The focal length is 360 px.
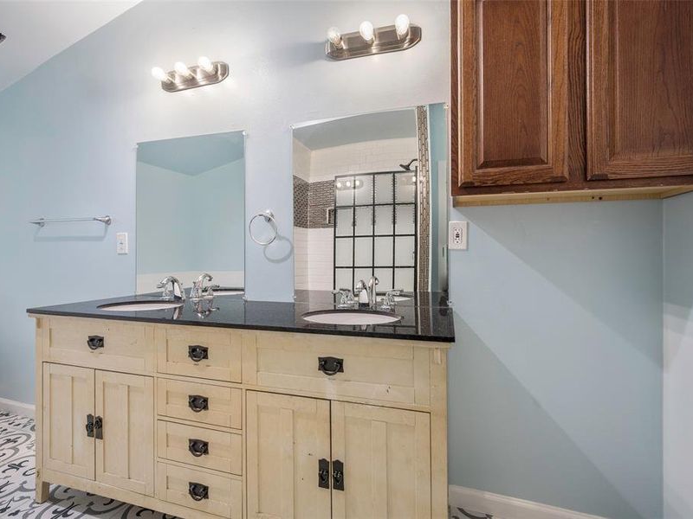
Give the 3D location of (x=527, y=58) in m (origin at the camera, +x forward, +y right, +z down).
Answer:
(1.13, 0.58, -0.64)

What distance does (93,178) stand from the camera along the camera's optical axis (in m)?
2.32

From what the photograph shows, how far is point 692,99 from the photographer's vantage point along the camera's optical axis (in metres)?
1.01

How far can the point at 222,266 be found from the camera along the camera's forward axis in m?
2.00

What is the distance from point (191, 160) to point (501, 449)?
84.7 inches

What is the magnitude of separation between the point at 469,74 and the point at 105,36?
232 centimetres

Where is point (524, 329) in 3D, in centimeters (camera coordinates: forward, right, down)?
(149, 75, 29)

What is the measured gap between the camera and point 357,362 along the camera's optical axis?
1147mm

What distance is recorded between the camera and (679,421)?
1238 millimetres

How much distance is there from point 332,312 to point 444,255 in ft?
1.85

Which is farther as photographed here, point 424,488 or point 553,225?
point 553,225

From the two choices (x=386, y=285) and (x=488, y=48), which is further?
(x=386, y=285)

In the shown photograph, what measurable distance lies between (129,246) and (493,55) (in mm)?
2180

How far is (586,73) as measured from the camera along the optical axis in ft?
3.57

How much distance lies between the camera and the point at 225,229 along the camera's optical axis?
1.99 meters

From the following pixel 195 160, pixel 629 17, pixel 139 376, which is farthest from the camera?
pixel 195 160

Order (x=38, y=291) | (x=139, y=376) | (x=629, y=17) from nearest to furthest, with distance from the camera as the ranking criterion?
(x=629, y=17) → (x=139, y=376) → (x=38, y=291)

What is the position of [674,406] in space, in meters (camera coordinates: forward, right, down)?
(1.27, 1.19, 0.54)

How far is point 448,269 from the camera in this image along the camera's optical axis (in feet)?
5.17

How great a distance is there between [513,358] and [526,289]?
299 millimetres

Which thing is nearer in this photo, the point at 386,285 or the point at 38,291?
the point at 386,285

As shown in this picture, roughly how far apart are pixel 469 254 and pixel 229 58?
1653 mm

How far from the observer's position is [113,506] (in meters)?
1.61
